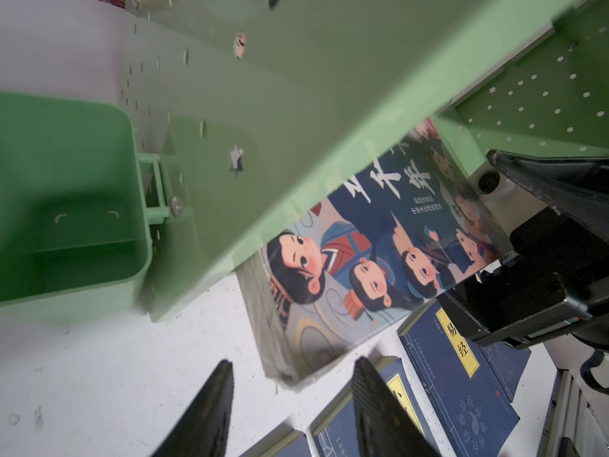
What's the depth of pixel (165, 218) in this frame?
0.131 meters

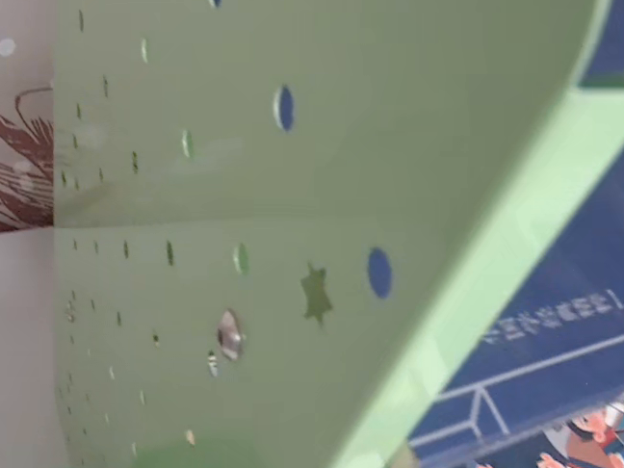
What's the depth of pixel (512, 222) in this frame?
0.065 meters

